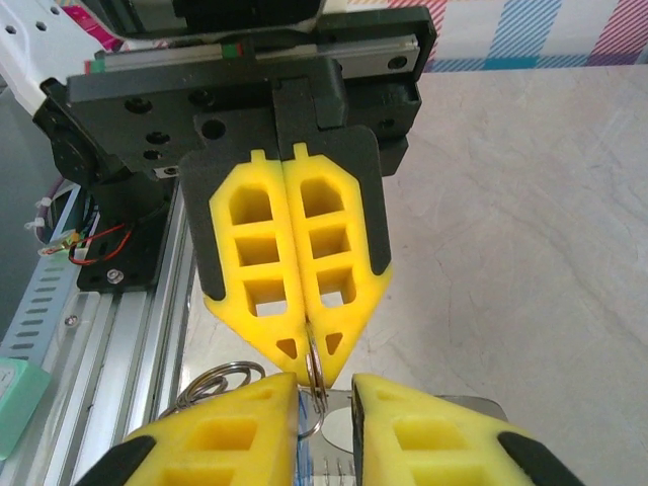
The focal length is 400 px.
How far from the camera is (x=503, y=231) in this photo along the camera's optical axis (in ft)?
1.30

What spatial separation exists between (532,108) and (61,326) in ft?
1.96

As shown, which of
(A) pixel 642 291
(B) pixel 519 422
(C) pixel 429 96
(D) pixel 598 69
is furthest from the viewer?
(D) pixel 598 69

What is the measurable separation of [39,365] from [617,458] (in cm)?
43.1

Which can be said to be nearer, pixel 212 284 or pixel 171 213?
pixel 212 284

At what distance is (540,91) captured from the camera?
0.56m

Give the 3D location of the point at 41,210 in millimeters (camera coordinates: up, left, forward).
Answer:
(36, 289, 410)

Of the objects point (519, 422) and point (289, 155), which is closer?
point (289, 155)

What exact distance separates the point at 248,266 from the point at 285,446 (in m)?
0.04

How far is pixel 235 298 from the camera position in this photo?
0.10 m

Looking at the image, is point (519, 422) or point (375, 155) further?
point (519, 422)

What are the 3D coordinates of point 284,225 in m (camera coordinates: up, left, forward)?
(0.005, 0.009, 0.098)

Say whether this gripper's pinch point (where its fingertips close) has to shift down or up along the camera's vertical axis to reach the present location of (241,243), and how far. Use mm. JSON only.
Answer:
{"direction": "up", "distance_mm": 35}

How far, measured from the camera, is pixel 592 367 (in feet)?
1.02

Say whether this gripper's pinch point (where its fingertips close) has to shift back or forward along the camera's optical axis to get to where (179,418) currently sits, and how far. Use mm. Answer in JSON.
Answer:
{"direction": "back", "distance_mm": 24}

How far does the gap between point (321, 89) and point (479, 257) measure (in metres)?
0.32

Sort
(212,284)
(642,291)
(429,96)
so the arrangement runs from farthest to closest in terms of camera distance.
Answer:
(429,96) → (642,291) → (212,284)

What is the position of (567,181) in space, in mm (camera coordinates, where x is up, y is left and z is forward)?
(70, -278, 442)

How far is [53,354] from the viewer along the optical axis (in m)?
0.32

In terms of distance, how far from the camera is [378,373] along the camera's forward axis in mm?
309

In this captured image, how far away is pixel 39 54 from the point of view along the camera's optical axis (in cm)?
27.3

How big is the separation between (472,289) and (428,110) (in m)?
0.28

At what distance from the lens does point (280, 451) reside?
6.5 centimetres

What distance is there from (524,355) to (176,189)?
1.202 feet

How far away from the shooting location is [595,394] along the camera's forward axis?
298 millimetres

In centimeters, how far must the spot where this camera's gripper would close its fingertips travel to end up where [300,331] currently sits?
1.7

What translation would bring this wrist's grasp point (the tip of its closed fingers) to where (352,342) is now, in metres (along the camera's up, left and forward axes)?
(0.009, -0.007, 0.013)
